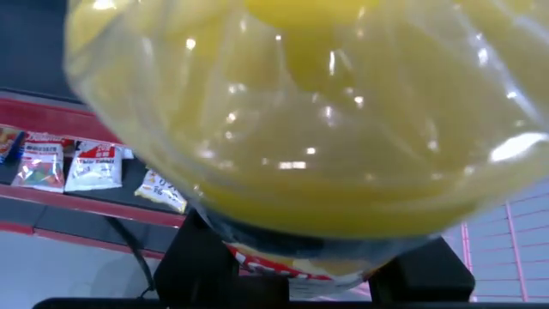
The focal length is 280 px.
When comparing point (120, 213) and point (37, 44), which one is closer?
point (37, 44)

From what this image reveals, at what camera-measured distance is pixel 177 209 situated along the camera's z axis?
0.666 m

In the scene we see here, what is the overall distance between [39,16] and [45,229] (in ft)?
3.276

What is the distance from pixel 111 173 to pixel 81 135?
0.433 meters

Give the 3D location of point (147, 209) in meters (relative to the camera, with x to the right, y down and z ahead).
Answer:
(-0.297, 0.130, 0.674)

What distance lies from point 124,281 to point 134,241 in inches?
5.85

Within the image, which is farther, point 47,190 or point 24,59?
point 47,190

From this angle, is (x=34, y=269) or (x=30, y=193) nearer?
(x=30, y=193)

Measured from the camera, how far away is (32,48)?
12.96 inches

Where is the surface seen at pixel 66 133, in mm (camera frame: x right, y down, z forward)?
(-221, -24, 303)

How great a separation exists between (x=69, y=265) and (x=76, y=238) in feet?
0.332

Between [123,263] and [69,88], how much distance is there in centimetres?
95.6

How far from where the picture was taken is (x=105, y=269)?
3.432 feet

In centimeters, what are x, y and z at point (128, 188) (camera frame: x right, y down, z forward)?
(-35.3, 8.1, 69.1)

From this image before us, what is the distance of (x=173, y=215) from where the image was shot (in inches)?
26.43

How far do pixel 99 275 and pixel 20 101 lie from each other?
3.194ft

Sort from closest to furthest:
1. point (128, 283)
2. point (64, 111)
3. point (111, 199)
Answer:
point (64, 111)
point (111, 199)
point (128, 283)

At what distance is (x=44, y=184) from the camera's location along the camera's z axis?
0.687 metres

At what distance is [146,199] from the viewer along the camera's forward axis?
67.8cm

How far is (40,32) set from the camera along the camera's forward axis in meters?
0.344

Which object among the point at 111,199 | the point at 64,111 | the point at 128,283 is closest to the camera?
the point at 64,111

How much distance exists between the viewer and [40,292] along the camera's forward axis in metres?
1.018

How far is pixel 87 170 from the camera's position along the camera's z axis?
0.685 meters
